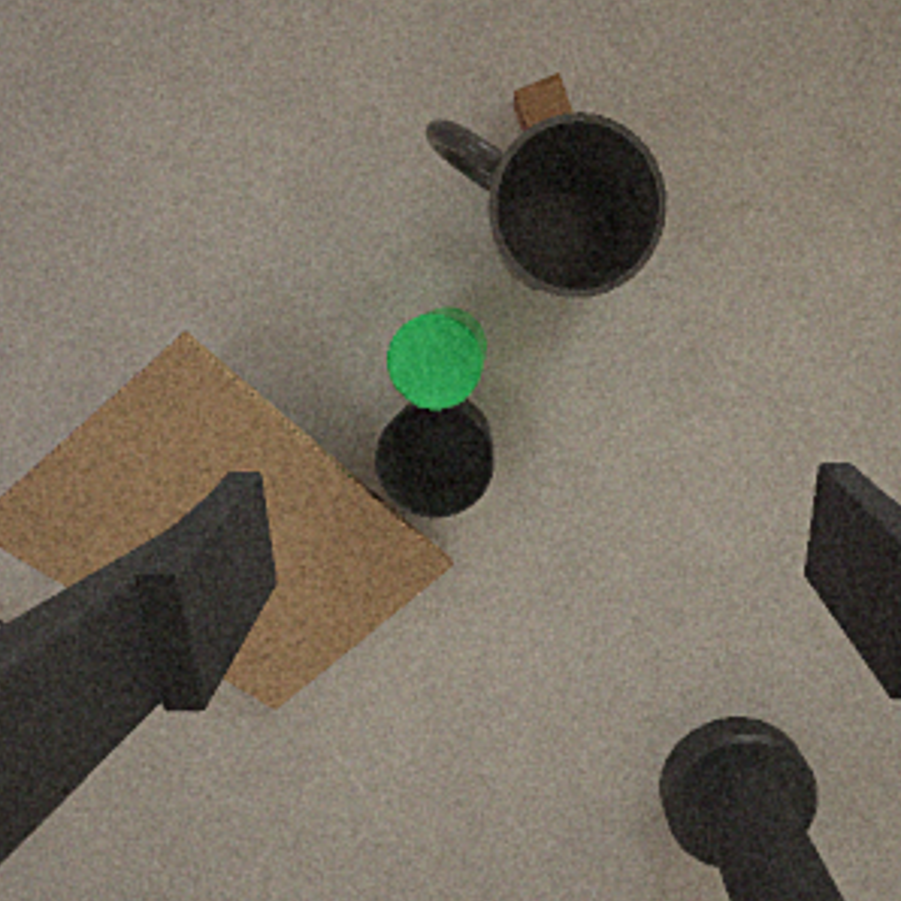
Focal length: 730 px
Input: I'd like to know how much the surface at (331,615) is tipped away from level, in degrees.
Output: 20
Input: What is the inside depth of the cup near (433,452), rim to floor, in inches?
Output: 1.6
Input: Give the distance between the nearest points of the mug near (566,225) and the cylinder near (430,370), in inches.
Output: 1.1
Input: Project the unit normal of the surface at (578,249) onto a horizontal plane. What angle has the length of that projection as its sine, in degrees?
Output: 0
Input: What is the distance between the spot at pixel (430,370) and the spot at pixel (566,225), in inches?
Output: 4.8
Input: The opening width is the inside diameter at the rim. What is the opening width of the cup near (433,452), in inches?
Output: 2.2
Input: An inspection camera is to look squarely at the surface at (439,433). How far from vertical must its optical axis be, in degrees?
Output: 0
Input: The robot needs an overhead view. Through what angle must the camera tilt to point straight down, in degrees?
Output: 14
